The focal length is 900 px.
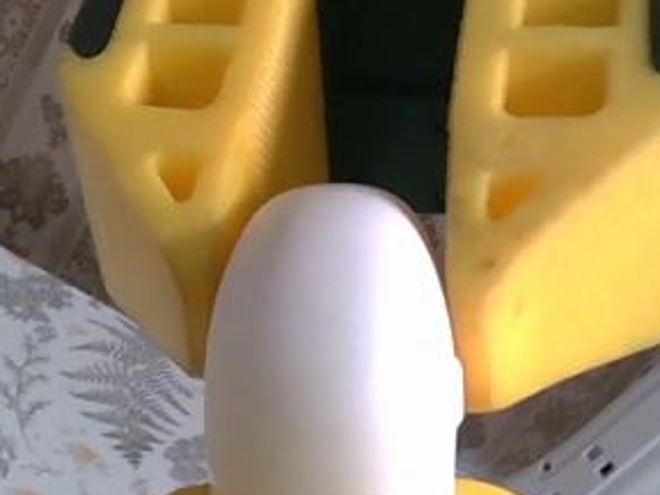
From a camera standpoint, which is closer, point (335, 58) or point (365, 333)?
point (365, 333)

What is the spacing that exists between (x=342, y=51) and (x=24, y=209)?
2.180 ft

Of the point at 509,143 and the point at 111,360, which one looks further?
the point at 111,360

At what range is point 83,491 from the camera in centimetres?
54.4

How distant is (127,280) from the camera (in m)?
0.101

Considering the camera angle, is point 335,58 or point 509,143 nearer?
point 509,143

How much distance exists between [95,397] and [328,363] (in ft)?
1.910

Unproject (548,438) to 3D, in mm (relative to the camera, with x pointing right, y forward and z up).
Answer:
(193, 799, -169)

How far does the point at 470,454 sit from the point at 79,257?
390mm

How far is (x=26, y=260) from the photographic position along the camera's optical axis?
70.3cm

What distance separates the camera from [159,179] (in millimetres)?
92

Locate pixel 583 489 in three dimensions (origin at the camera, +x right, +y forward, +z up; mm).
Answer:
(123, 440, -117)

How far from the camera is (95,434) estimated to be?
58.8 cm

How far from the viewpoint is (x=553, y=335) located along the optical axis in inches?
3.46

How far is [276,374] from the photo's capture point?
0.219ft

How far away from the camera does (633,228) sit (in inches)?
3.47

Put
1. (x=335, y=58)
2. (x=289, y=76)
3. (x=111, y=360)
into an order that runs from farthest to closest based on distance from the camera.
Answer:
(x=111, y=360) > (x=335, y=58) > (x=289, y=76)

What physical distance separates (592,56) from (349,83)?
0.066 m

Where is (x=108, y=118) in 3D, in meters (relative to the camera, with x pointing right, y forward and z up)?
(-0.025, 0.098, 0.014)

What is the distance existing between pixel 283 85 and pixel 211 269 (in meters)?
0.029

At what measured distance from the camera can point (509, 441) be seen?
803 mm

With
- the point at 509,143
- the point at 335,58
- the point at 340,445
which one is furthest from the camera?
the point at 335,58

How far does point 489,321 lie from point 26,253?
0.749 metres
